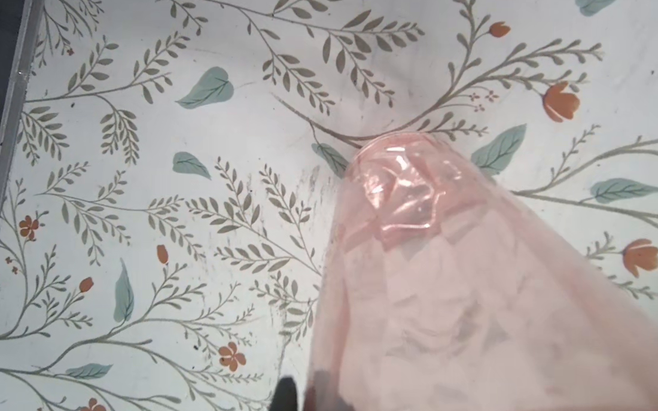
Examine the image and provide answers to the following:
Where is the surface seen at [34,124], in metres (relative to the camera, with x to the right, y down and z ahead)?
(-0.172, -0.044, 0.222)

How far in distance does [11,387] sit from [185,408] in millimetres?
111

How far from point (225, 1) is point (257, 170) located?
86mm

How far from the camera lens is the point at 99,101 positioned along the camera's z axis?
0.709 ft

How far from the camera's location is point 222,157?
0.211 metres

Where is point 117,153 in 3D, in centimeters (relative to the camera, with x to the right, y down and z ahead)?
(-11.9, -2.8, 21.8)

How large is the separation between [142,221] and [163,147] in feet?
0.132

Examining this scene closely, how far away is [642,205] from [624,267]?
1.08 inches

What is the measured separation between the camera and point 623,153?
19.1cm

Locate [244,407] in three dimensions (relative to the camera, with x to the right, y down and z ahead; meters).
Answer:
(-0.046, 0.100, 0.222)

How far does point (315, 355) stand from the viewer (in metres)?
0.216

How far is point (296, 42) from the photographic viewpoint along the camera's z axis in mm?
202

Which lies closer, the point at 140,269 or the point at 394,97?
the point at 394,97

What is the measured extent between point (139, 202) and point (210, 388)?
0.102 m

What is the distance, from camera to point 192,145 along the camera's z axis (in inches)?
8.37

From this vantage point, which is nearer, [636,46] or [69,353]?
[636,46]

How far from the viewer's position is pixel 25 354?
23.5 centimetres

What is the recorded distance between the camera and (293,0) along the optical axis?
20.0 centimetres

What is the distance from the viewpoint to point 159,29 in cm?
20.9

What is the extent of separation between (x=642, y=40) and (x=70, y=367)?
1.093 feet
